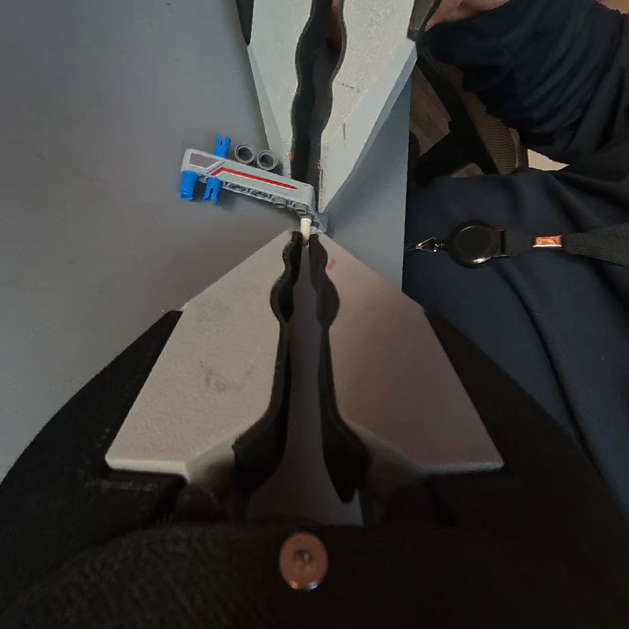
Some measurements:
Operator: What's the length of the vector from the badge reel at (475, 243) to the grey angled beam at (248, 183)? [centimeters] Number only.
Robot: 19
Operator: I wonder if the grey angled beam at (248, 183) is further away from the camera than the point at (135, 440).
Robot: Yes.
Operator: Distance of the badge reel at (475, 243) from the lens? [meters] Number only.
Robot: 0.27
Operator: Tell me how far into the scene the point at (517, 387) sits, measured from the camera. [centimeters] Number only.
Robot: 8
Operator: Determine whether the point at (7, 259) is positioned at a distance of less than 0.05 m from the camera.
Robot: No.
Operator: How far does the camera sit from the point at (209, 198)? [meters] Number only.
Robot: 0.14
